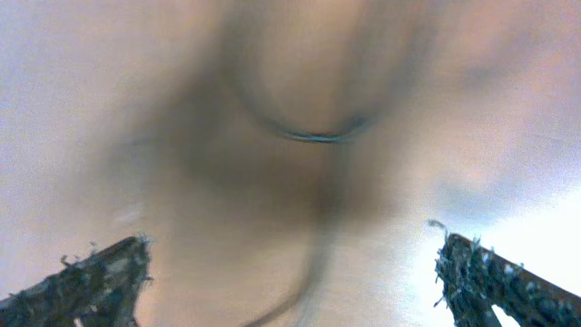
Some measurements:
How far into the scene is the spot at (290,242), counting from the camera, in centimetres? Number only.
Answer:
20.4
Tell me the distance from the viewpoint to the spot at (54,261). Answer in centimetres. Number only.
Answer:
29.6
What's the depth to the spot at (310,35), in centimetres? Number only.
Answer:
20.3
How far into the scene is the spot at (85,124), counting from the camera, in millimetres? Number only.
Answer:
285
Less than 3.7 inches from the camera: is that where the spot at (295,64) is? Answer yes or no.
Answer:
No.
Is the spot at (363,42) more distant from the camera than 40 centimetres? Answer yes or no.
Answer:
No.
